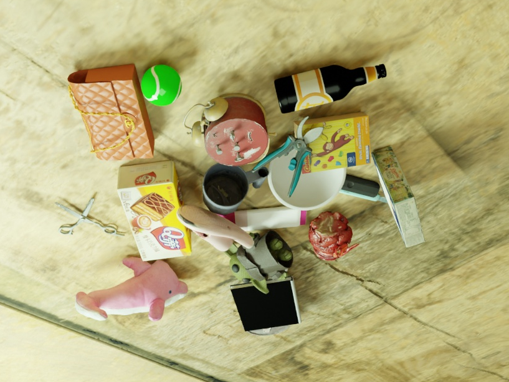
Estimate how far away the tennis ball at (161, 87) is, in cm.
92.0
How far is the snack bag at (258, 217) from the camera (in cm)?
122.6
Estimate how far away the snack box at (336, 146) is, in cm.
102.9
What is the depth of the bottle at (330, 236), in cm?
123.1
